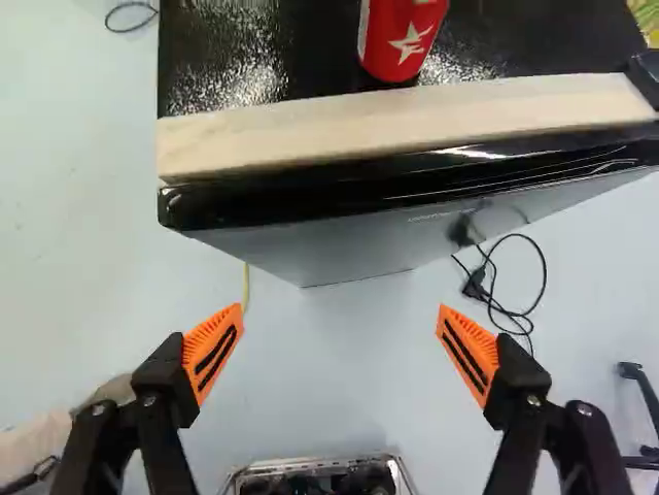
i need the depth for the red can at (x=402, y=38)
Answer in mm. 167 millimeters
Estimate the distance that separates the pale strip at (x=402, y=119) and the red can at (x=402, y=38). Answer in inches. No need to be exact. 2 inches
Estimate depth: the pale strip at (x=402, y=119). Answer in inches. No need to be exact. 8 inches
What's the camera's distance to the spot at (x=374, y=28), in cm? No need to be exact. 17 centimeters
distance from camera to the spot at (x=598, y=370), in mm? 962 millimeters
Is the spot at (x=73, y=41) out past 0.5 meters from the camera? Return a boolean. true
